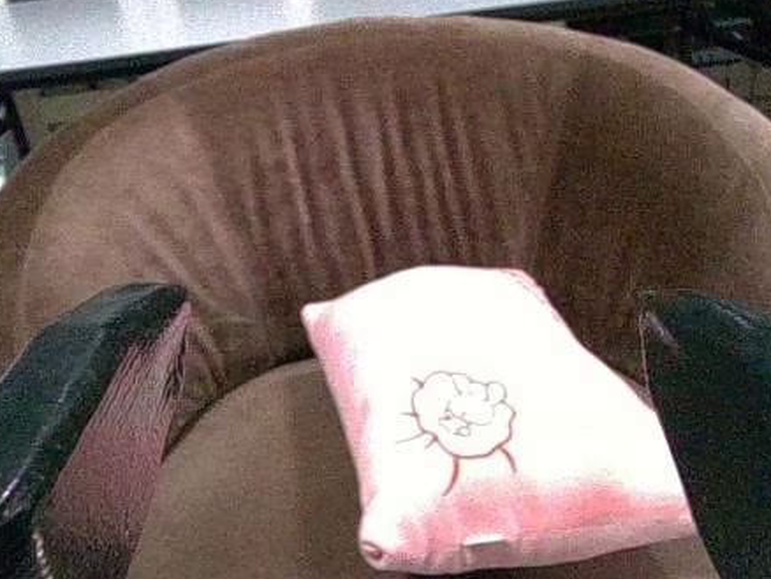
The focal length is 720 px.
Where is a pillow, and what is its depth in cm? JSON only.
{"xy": [504, 453], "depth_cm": 47.7}
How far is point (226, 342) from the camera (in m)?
0.788
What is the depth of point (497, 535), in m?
0.458
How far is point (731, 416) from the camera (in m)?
0.080
